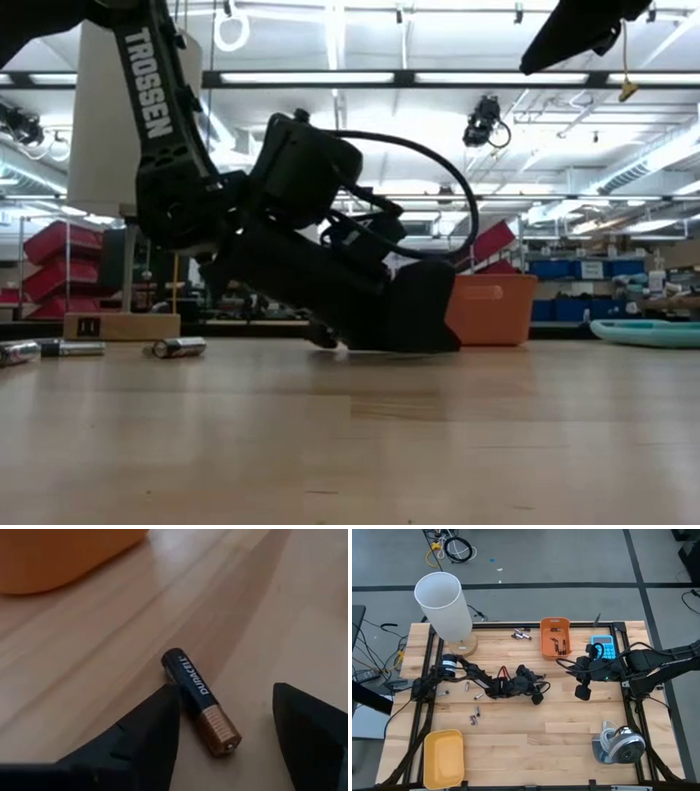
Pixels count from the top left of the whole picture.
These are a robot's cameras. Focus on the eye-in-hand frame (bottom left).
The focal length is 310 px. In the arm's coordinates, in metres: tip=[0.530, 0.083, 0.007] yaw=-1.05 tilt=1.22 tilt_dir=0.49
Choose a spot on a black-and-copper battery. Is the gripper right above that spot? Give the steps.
Black-and-copper battery: at (201, 702)
Going straight down, the gripper lands at: (220, 702)
Offset right in the picture ≈ -0.008 m
Offset up in the picture ≈ -0.007 m
Picture right, in the arm's axes = (cos(yaw), sin(yaw)) = (cos(-1.05), sin(-1.05)) = (0.498, -0.867)
Picture up, in the arm's axes = (-sin(yaw), cos(yaw)) = (0.867, 0.498)
Move = offset right · picture right + offset up · picture up = -0.008 · (0.498, -0.867) + (-0.007) · (0.867, 0.498) = (-0.010, 0.003) m
Goal = tip + move = (0.530, 0.083) + (-0.010, 0.003) = (0.520, 0.086) m
Distance to move = √((-0.010)² + 0.003²) = 0.010 m
Lined up (within 0.02 m)? 0.010 < 0.02, so yes
